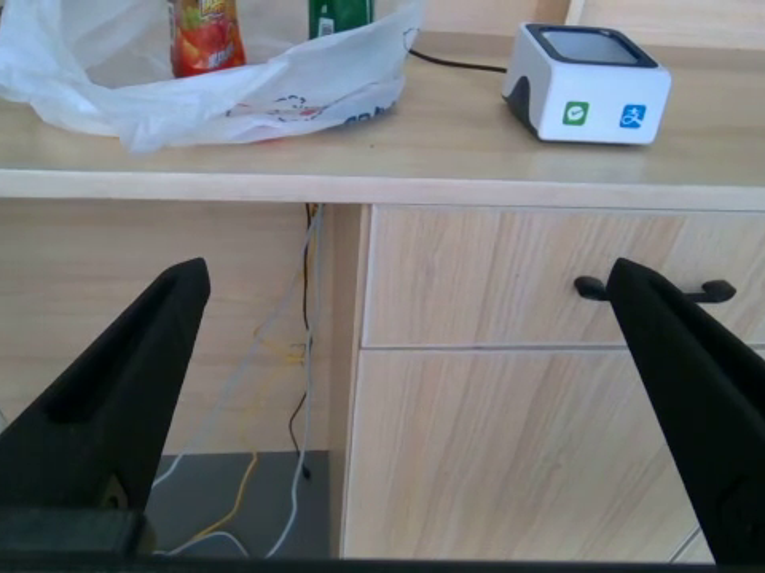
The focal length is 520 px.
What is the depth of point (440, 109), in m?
0.424
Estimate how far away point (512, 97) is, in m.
0.441
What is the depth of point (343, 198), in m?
0.342
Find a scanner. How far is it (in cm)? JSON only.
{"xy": [585, 83], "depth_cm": 37.4}
